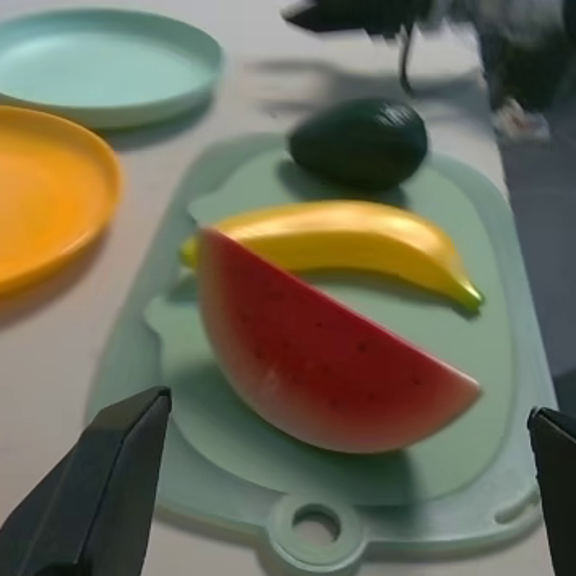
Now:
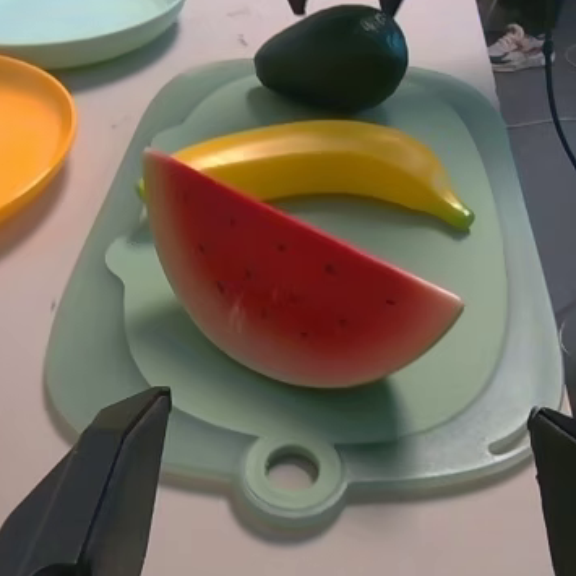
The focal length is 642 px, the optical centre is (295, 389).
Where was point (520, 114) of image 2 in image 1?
[514, 183]
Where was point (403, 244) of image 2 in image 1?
[420, 321]
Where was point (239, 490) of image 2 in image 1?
[266, 543]
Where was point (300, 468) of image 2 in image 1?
[324, 525]
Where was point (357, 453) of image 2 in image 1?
[375, 515]
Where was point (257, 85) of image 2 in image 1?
[286, 159]
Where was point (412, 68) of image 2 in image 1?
[430, 155]
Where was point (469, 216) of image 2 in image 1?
[481, 299]
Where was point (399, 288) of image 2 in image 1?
[427, 370]
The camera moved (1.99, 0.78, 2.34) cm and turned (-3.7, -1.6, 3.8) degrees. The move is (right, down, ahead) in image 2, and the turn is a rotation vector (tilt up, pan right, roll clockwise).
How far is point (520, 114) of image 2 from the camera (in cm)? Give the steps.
Match in image 1: (514, 183)
Lens distortion: small
Without the rotation = (514, 183) rotated by (3.7, 1.6, -3.8) degrees = (524, 119)
Shift in y = 119 - 114 = 5 px, too small to triangulate
Depth by eye: about 203.7 cm
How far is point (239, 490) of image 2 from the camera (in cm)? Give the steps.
Match in image 1: (266, 543)
Lens distortion: small
Without the rotation = (266, 543) rotated by (3.7, 1.6, -3.8) degrees = (293, 501)
Shift in x = 293 - 239 = 54 px
Pixels from centre = 293 - 295 = -2 px
Depth = (focal length * move right - pixels from centre * move ahead) / shift = (642 * 1.99 - (-2) * 2.34) / 54 = (1277.58 - (-4.68)) / 54 = 1282.26 / 54 = 23.7 cm
